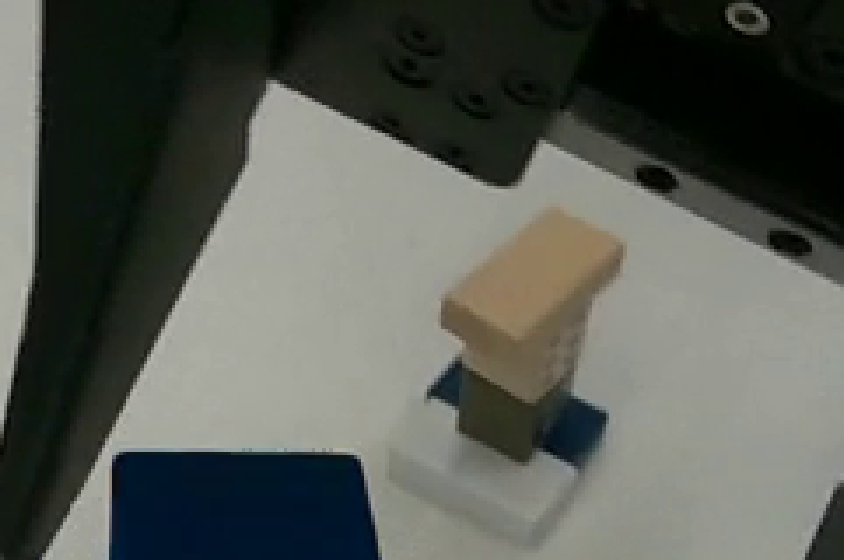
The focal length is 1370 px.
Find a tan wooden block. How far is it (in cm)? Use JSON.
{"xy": [548, 274], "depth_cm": 42.6}
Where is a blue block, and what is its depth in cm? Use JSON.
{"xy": [243, 554], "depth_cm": 15.2}
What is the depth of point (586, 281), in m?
0.427
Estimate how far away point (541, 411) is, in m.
0.457
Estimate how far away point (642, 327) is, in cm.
54.5
